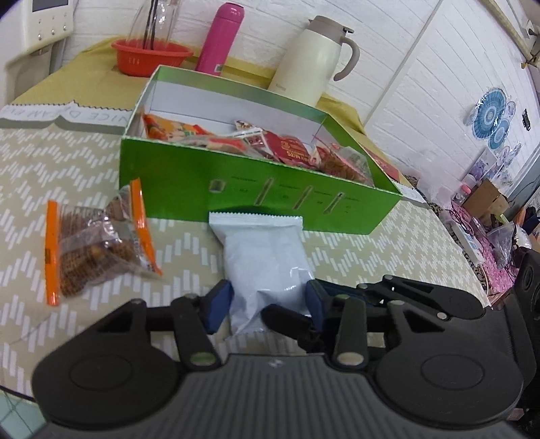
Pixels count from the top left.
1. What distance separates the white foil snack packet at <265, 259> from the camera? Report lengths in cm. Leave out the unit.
16.6
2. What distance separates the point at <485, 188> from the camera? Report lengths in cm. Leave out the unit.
115.2
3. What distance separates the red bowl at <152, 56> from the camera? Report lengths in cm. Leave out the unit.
34.6
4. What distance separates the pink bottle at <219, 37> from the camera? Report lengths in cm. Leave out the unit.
42.7
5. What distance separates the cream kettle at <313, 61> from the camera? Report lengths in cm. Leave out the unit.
49.7
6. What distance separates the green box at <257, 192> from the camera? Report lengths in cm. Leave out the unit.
19.6
